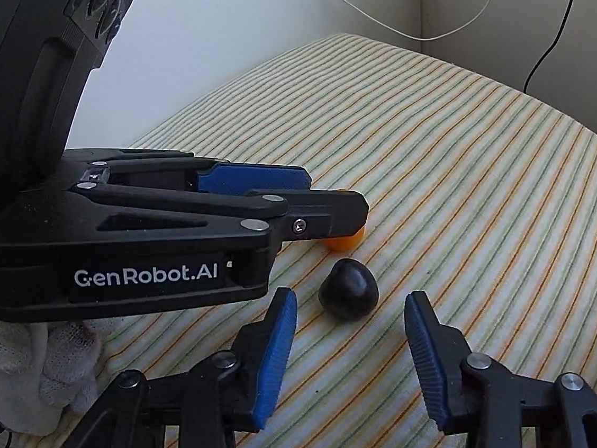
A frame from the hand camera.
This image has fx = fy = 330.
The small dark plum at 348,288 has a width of 1 in.
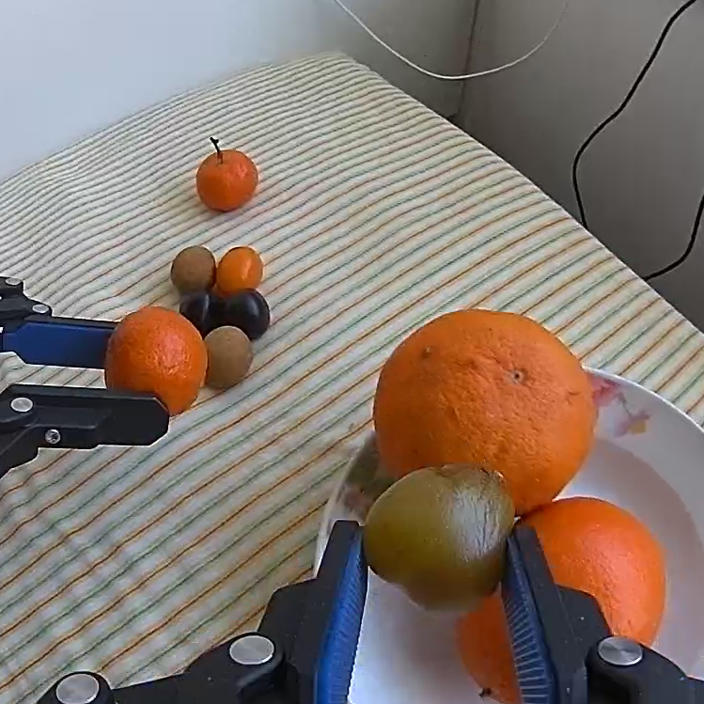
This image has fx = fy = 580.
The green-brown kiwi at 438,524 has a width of 1 in.
